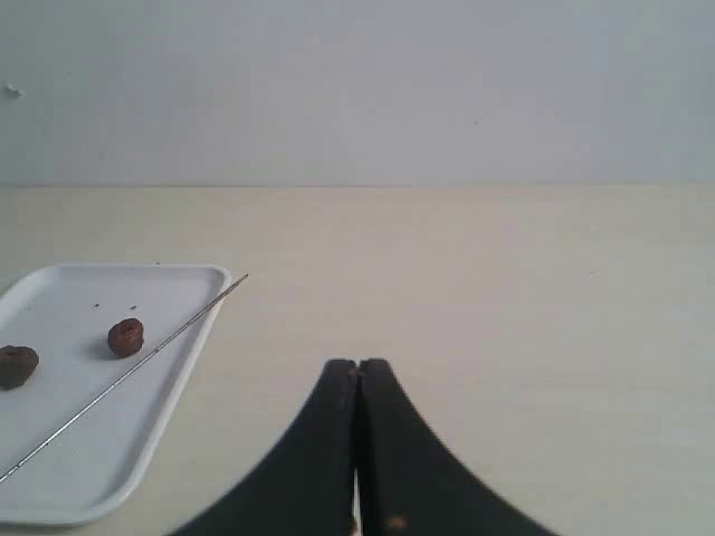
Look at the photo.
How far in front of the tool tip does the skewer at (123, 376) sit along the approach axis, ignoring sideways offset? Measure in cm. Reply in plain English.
It's 24.9cm.
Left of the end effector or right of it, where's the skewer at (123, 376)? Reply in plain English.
Hmm, left.
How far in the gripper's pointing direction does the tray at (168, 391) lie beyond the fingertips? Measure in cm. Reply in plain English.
Around 23.4cm forward.
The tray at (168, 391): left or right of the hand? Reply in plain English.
Easy: left.
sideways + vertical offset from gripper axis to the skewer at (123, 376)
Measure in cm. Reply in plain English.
It's 16.7cm left and 16.0cm down.
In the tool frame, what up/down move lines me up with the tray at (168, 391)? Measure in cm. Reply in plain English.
Move the gripper 16.2cm down.
